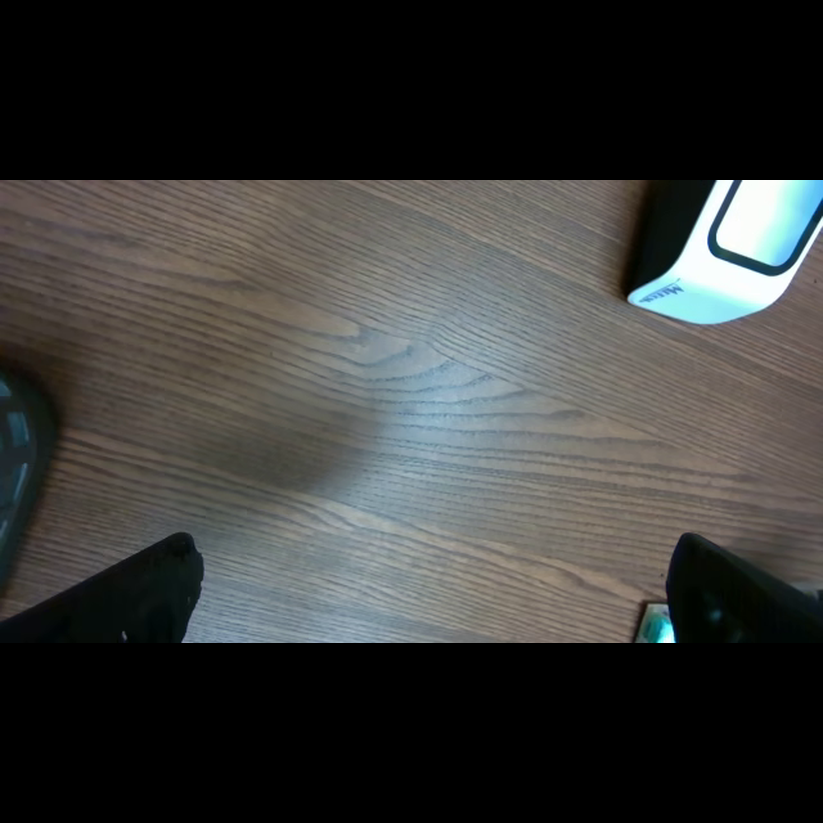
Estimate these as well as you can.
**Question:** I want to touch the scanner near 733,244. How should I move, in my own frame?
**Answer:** 209 mm right, then 52 mm up, then 220 mm forward

